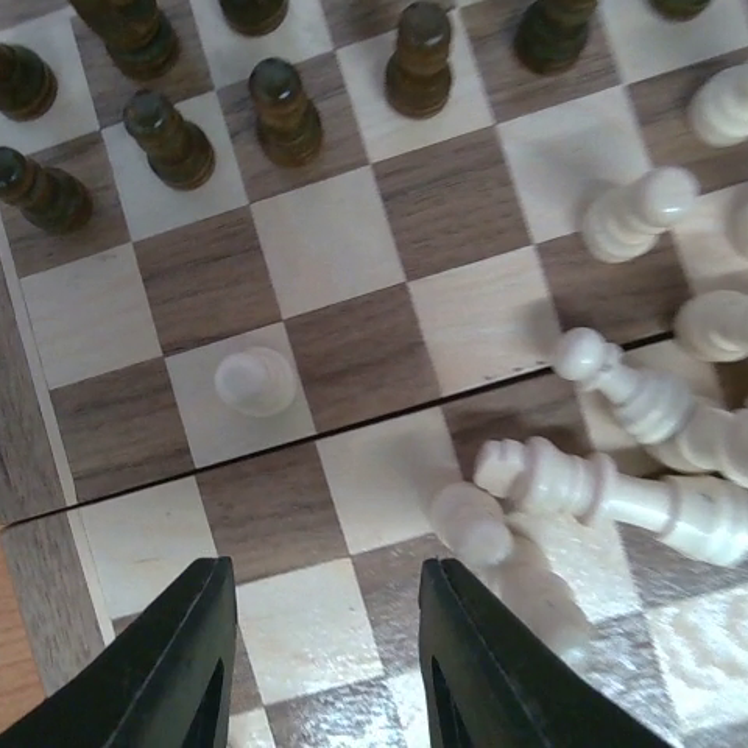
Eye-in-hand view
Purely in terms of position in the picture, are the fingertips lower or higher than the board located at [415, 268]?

The fingertips are lower in the picture.

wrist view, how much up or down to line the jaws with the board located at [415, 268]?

It's 0.034 m up.

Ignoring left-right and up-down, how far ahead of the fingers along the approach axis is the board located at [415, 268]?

The board located at [415, 268] is 0.069 m ahead.

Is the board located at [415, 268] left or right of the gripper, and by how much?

0.020 m to the right, roughly.

